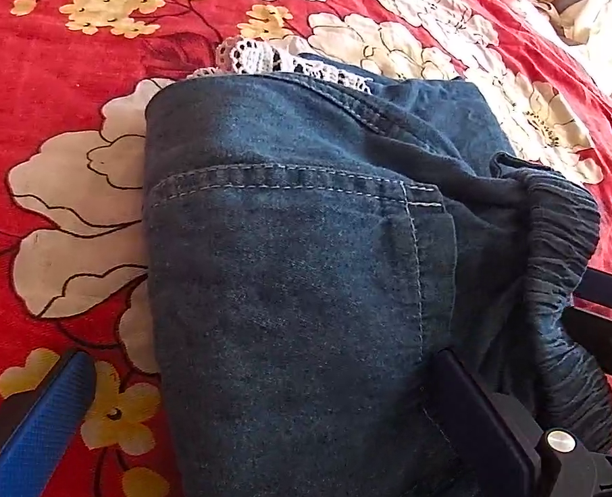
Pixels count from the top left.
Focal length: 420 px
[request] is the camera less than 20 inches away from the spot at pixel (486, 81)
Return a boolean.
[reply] True
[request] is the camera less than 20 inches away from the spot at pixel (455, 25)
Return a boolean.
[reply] True
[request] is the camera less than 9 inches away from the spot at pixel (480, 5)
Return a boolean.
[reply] False
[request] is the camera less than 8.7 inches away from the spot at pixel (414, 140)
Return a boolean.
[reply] True
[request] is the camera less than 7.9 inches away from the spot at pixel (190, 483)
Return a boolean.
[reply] True
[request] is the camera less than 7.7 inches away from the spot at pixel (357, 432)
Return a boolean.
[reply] True
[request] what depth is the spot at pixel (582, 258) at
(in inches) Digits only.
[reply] 4.5
